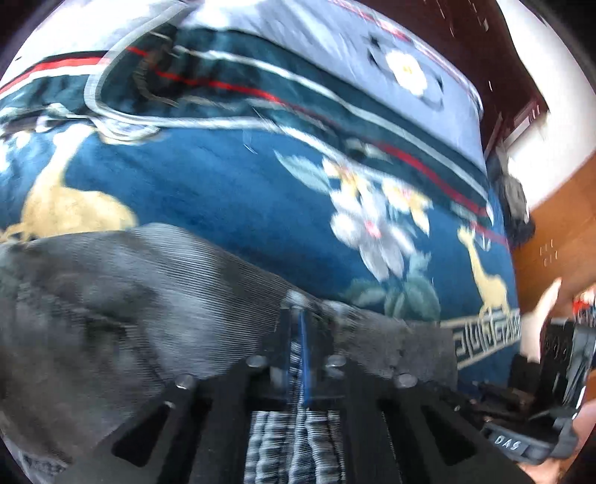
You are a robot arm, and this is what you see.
**Please determine whether point (472, 217) is closer to the camera than point (348, 179).
1) No 2) Yes**
1

**how much deeper in the frame is point (174, 167) than point (275, 334)
1) 77 mm 2) 42 mm 3) 23 mm 4) 140 mm**
1

**How much distance separates the camera from point (362, 269)?
1) 105 mm 2) 208 mm 3) 412 mm**
2

**Find the real distance, not the image one, between point (179, 209) and point (472, 217).
1) 473 mm 2) 290 mm 3) 773 mm**
1

**Relative to the camera, is point (179, 209) nearer than point (369, 130)?
1) Yes 2) No**
1

